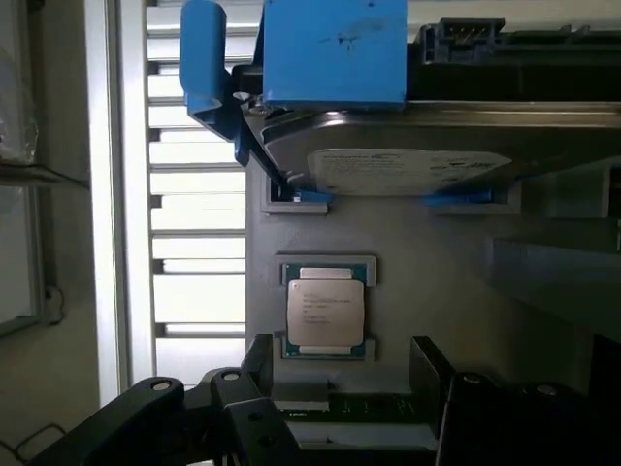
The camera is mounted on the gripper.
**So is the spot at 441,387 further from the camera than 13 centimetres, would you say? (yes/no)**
no

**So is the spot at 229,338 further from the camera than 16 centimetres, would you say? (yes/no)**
yes

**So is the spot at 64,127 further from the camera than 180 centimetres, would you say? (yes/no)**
no

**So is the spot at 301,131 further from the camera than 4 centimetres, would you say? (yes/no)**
yes

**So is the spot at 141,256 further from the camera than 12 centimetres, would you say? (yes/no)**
yes

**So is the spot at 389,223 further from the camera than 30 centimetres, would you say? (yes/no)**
no

